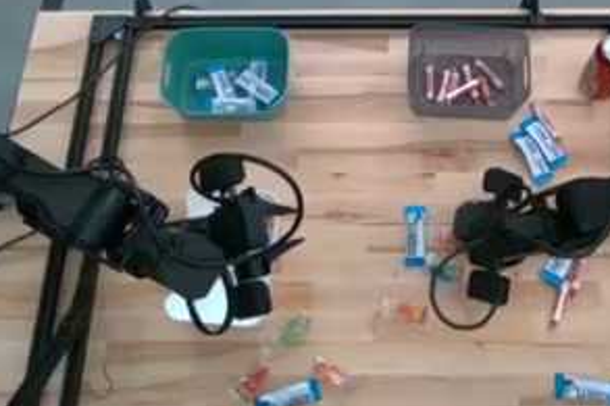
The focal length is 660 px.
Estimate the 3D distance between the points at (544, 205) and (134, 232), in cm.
47.1
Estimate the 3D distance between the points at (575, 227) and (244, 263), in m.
0.388
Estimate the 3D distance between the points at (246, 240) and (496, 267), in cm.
38.0
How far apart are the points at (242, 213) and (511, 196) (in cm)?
41.9
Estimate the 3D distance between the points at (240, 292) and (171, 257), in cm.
14.0
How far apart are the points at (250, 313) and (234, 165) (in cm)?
16.5
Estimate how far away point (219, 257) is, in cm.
71.9
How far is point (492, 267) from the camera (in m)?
0.901
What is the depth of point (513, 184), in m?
0.949
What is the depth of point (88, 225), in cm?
65.2
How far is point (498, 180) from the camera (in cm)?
93.5
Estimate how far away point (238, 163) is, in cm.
76.6
